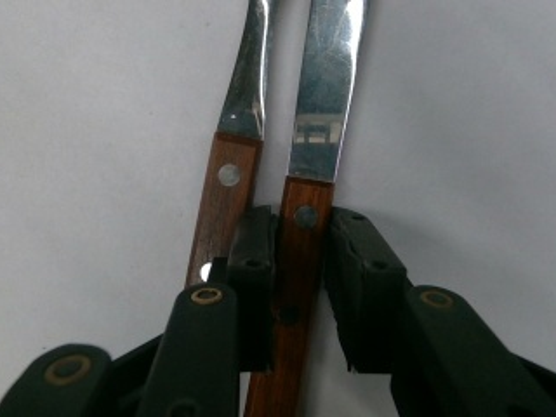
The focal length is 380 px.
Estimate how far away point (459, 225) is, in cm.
10.4
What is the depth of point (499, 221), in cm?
10.3
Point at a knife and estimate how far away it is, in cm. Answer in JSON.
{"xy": [324, 79], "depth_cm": 10.0}
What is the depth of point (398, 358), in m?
0.07
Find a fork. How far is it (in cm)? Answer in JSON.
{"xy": [225, 200], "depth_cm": 10.0}
